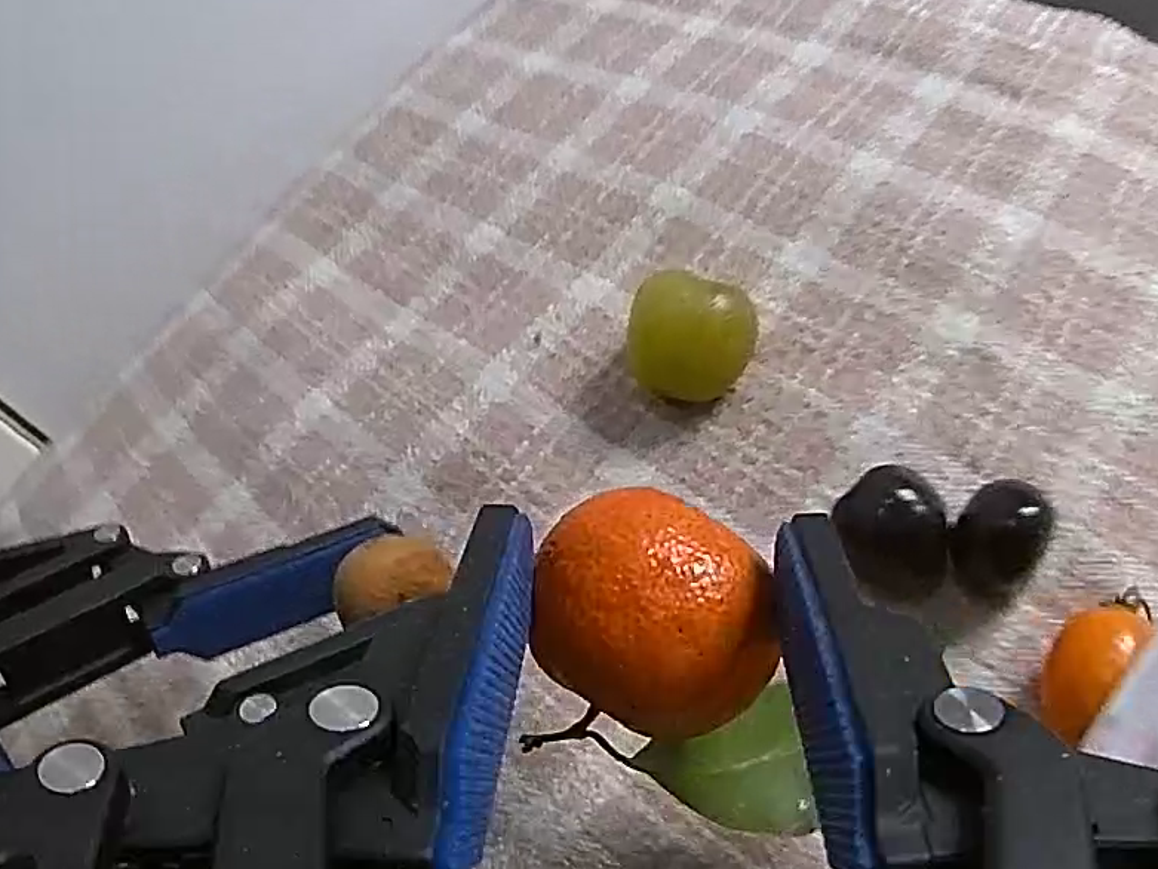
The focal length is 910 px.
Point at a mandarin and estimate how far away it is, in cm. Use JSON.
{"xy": [657, 608], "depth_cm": 11.2}
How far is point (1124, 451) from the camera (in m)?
0.187
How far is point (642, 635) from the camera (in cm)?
11.1
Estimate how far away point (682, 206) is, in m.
0.274
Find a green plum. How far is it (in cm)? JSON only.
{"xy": [691, 337], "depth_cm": 21.8}
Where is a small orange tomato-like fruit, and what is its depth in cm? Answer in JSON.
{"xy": [1092, 668], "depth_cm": 14.5}
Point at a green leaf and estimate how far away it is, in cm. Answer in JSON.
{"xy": [739, 774], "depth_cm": 12.3}
